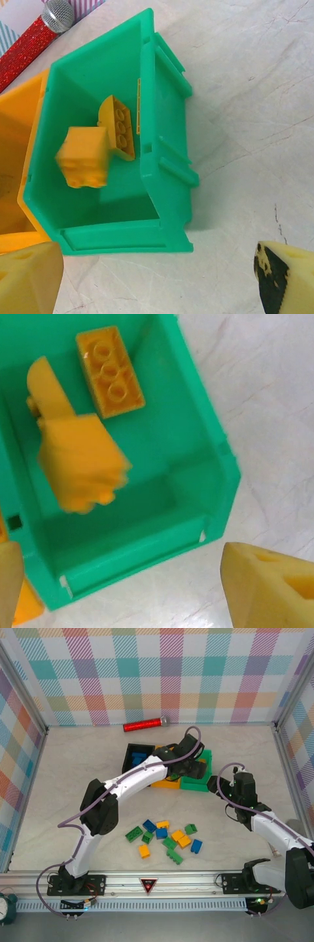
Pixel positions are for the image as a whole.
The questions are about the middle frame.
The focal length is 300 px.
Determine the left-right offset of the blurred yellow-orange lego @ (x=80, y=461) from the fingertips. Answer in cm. 2.1 centimetres left
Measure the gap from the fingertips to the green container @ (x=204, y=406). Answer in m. 0.101 metres
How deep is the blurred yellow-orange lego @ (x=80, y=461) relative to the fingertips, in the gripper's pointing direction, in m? 0.066 metres
